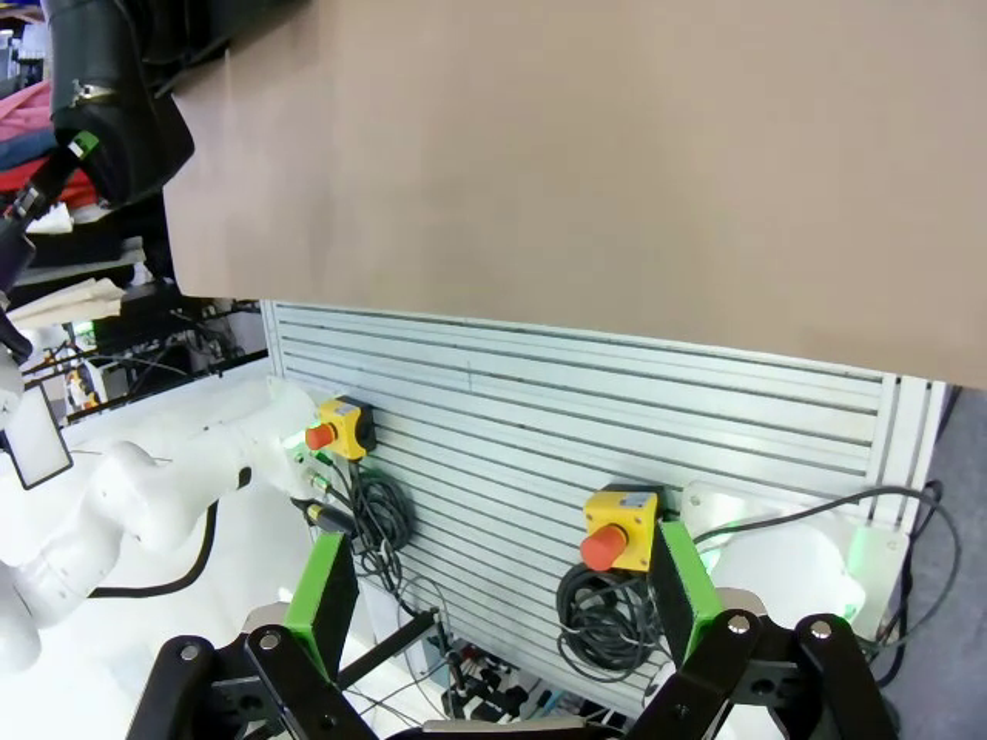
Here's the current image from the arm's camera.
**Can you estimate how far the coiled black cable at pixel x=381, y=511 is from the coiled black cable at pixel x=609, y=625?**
Approx. 0.431 metres.

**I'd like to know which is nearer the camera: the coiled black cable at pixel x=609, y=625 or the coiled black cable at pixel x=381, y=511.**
The coiled black cable at pixel x=609, y=625.

